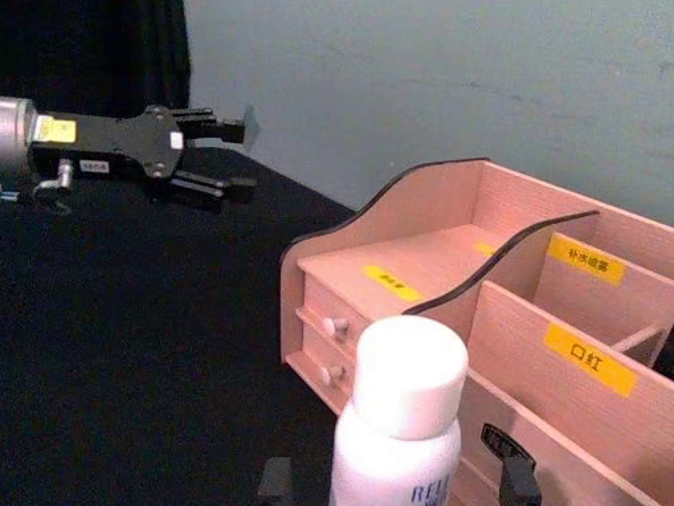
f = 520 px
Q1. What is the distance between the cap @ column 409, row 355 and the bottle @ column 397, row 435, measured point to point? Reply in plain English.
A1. The direct distance between the cap @ column 409, row 355 and the bottle @ column 397, row 435 works out to 0.025 meters.

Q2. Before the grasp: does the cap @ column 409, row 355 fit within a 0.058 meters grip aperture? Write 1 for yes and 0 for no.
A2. 1

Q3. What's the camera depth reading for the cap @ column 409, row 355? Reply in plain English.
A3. From where the picture was taken, the cap @ column 409, row 355 is about 0.158 meters away.

